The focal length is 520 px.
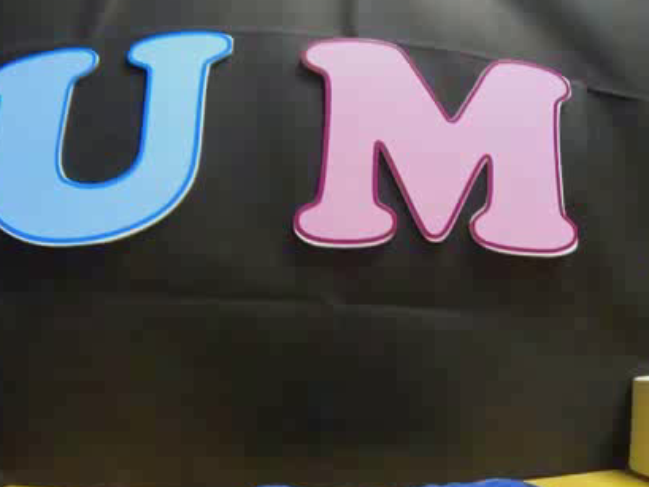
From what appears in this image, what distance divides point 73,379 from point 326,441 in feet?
1.046

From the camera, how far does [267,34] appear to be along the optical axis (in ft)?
2.034

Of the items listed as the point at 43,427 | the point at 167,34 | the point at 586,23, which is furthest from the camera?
the point at 586,23

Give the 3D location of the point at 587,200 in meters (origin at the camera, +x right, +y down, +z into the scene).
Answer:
(0.339, -0.083, 0.610)

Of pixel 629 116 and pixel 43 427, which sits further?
pixel 629 116

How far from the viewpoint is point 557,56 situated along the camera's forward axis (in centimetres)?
65.4

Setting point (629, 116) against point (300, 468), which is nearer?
point (300, 468)

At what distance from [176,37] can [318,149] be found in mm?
264

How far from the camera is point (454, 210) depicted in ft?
1.941

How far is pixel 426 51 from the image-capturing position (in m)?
0.634

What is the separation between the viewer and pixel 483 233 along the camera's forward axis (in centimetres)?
59.0

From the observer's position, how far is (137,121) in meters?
0.577

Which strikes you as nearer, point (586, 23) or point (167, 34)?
point (167, 34)

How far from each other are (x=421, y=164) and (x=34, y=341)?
1.702 ft

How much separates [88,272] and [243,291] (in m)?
0.187

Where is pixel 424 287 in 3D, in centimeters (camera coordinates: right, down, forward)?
(11.5, 5.6, 58.0)

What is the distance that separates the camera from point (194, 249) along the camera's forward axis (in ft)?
1.855

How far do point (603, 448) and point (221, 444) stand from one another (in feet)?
1.681

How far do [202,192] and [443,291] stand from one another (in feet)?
1.006

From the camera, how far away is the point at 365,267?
0.579 metres

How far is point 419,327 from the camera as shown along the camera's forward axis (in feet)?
1.885

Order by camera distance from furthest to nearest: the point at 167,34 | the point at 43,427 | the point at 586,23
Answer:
1. the point at 586,23
2. the point at 167,34
3. the point at 43,427

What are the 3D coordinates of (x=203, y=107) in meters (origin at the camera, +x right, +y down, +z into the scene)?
(-0.144, -0.195, 0.592)
